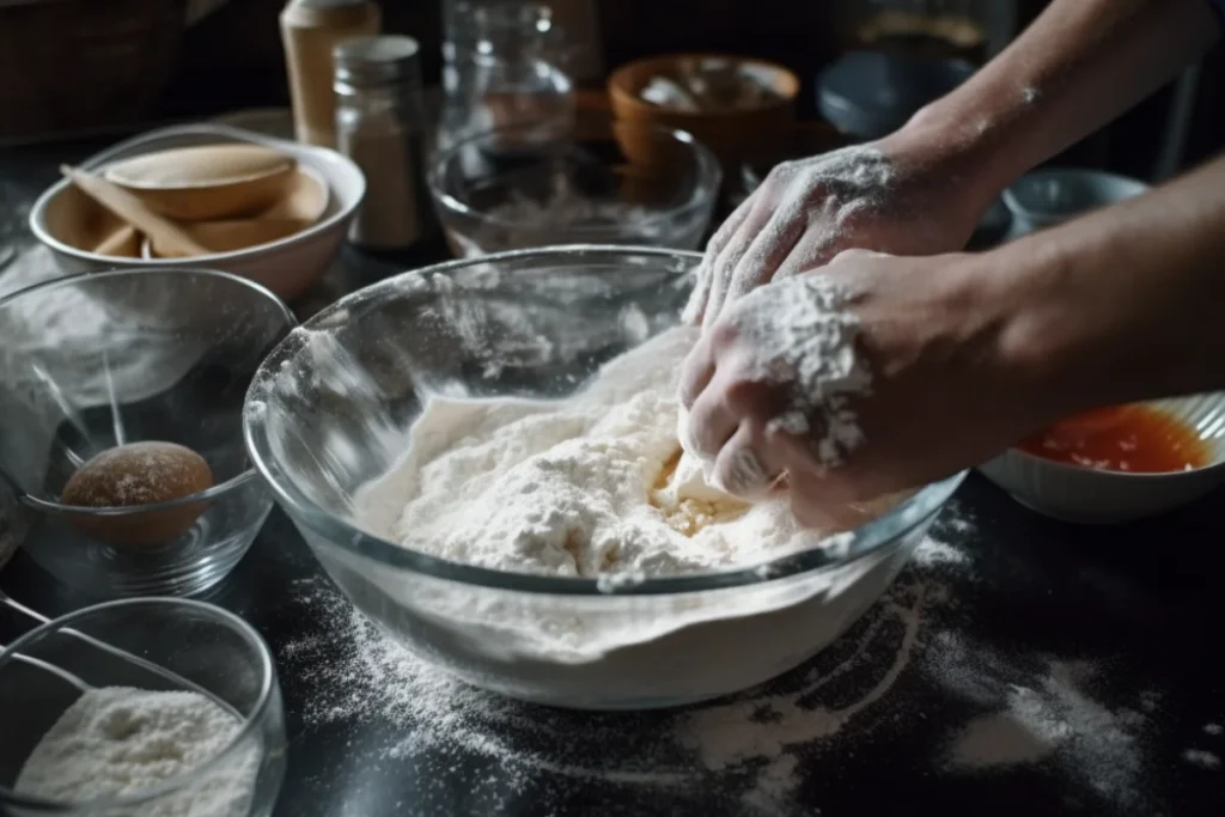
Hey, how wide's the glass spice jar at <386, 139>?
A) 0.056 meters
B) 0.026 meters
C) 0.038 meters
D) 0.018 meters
A
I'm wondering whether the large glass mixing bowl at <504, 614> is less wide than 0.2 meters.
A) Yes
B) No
B
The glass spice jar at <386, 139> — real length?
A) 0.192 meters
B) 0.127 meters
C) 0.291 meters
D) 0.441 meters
B
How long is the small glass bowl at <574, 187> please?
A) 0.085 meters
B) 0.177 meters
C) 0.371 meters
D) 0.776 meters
B
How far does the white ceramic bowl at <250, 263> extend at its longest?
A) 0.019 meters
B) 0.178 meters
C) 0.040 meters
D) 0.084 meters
B
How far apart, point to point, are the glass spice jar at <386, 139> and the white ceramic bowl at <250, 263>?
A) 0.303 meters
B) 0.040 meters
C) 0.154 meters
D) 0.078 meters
C
